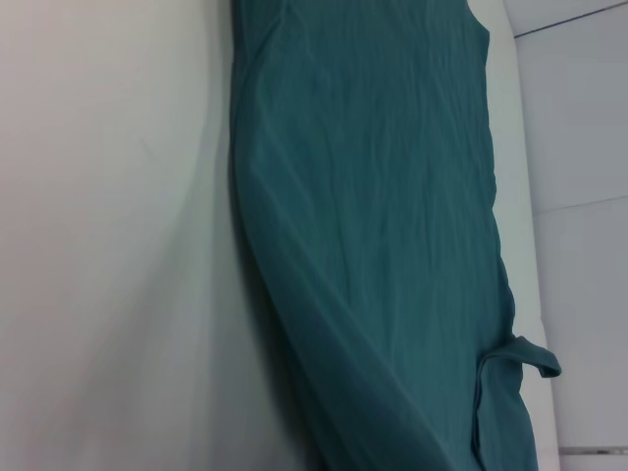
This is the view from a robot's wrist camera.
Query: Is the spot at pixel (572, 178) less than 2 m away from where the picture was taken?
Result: yes
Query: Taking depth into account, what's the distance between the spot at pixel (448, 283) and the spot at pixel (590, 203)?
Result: 593 mm
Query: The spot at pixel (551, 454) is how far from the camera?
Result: 771 mm
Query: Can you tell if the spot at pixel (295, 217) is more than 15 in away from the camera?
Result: no
